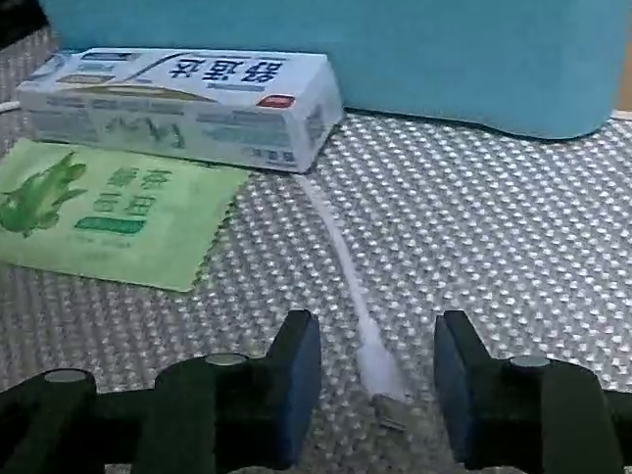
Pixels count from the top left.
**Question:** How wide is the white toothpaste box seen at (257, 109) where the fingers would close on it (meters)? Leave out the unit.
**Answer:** 0.036

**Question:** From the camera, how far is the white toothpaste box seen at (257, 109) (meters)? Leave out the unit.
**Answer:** 0.211

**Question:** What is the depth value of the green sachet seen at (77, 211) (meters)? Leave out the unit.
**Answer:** 0.228

